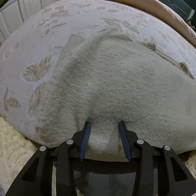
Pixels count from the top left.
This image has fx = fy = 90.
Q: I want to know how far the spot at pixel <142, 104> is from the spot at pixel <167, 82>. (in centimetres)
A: 7.9
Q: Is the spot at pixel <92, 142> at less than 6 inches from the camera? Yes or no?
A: Yes.
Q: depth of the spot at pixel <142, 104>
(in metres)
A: 0.122
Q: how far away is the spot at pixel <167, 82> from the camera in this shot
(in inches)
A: 5.4
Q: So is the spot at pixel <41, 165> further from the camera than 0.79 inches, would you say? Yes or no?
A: Yes.
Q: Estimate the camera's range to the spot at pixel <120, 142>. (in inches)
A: 4.3
